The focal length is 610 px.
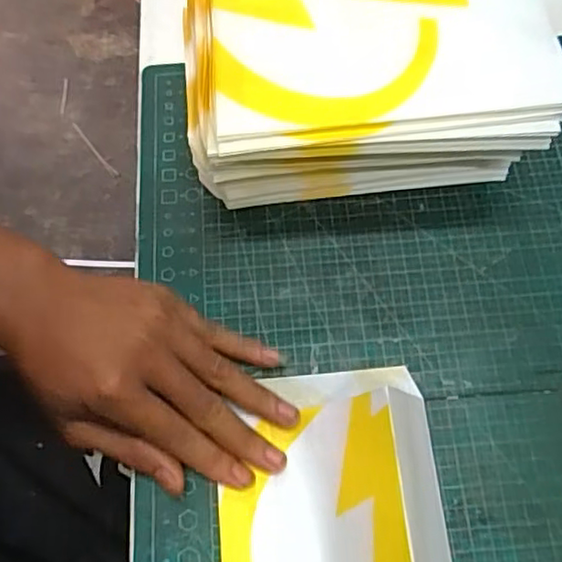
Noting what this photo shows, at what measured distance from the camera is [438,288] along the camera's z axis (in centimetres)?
37.0

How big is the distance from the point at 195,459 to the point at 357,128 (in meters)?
0.187

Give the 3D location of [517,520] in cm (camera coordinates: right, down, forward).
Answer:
(12.2, 12.2, 32.5)

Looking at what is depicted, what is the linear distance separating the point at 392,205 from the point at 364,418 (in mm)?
146

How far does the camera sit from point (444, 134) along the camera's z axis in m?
0.308

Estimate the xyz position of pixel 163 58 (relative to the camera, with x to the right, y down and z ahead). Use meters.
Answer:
(-0.086, -0.163, 0.438)

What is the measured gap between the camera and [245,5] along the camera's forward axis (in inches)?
13.22

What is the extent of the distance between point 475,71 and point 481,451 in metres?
0.200

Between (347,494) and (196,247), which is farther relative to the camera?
(196,247)

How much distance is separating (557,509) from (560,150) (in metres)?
0.218

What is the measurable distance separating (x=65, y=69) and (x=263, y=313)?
118.2 centimetres

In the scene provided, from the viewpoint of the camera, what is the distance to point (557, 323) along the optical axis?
1.191 feet

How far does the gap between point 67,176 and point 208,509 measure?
1.043 meters

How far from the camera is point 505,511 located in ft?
1.073

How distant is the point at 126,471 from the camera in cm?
43.5

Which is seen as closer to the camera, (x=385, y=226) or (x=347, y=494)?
(x=347, y=494)

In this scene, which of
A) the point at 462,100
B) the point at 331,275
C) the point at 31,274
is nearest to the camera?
the point at 462,100

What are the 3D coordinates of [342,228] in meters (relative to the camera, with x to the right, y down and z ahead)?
(0.038, -0.033, 0.385)

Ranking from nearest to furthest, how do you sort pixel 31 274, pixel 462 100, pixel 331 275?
pixel 462 100, pixel 31 274, pixel 331 275

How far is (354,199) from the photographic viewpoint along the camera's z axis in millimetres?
389

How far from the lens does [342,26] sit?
33.0cm

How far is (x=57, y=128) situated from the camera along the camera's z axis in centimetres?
127.2
